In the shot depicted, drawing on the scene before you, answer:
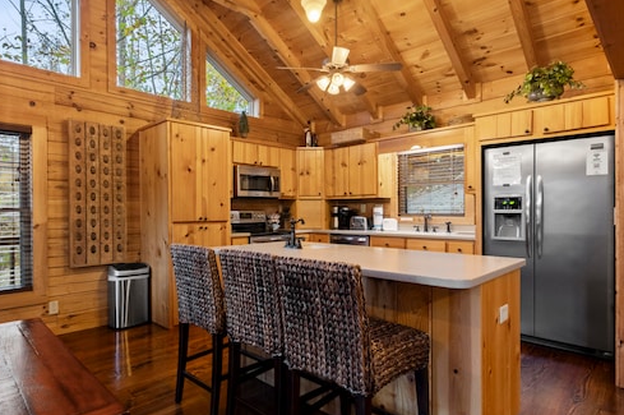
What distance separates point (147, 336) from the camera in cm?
354

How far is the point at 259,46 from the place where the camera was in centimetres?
526

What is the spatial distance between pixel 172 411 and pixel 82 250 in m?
2.24

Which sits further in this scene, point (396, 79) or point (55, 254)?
point (396, 79)

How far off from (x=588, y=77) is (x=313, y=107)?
3.44 meters

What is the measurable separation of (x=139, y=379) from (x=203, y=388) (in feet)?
2.01

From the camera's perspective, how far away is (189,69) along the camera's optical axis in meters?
4.76

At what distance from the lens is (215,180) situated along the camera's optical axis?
14.0ft

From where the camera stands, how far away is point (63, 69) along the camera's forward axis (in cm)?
370

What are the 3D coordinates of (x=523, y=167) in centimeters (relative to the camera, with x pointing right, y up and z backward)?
(192, 36, -354)

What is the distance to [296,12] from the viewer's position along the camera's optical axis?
4.29 m

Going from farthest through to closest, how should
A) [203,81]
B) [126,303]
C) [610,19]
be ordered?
[203,81]
[126,303]
[610,19]

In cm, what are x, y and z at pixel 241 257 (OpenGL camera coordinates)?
(-35, -24, -180)

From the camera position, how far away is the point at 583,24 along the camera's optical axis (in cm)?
370

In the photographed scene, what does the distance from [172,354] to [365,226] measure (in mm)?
3032

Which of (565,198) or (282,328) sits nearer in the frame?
(282,328)

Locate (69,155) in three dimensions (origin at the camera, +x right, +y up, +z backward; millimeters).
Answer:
(-2429, 521, -3585)

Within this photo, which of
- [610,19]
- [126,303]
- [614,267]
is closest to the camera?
[610,19]

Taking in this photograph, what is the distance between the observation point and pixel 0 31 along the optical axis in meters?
3.35

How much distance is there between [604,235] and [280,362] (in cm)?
289

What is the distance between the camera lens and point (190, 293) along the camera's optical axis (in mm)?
2165

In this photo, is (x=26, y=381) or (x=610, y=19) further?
(x=610, y=19)

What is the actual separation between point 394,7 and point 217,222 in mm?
3124
